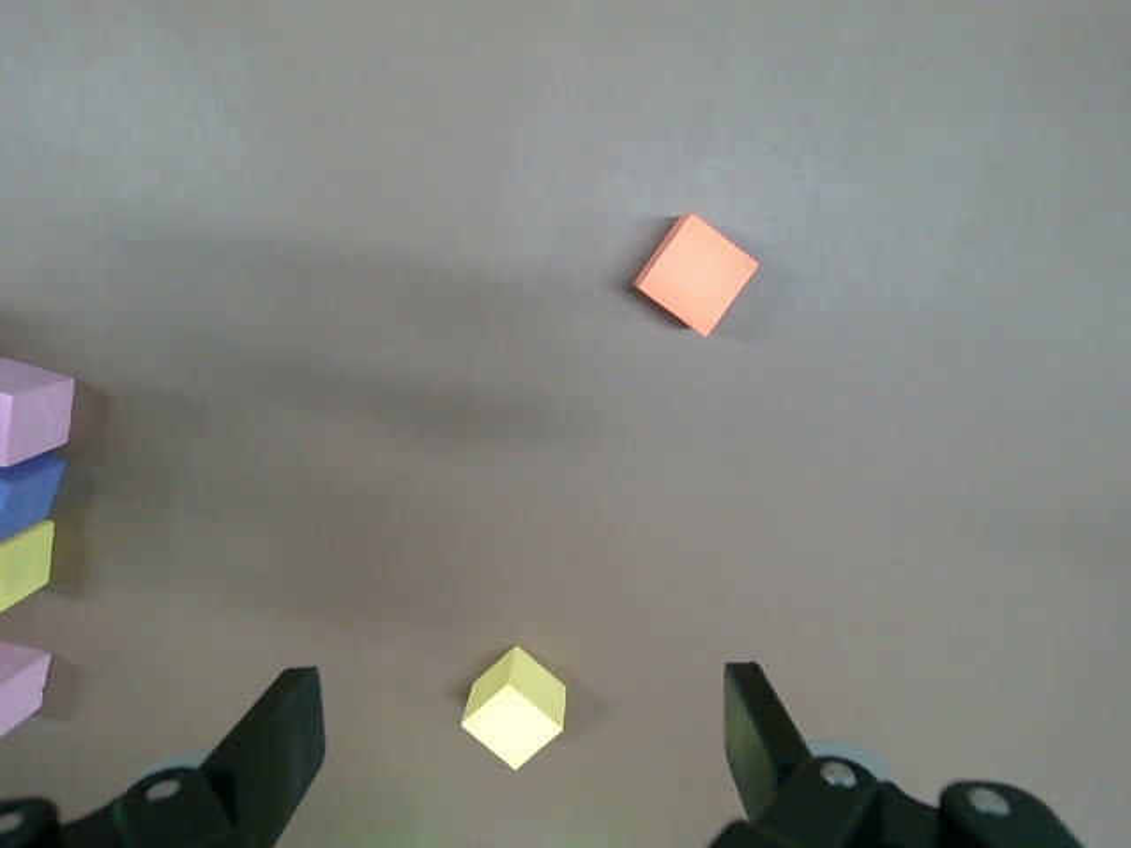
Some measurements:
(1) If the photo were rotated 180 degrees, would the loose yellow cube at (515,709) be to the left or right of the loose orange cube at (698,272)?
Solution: right
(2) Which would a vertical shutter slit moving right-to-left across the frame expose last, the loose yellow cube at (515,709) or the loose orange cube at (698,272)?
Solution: the loose yellow cube
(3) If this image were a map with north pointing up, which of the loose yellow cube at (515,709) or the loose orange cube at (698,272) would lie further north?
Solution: the loose orange cube
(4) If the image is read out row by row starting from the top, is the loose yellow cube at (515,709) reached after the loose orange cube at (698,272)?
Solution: yes
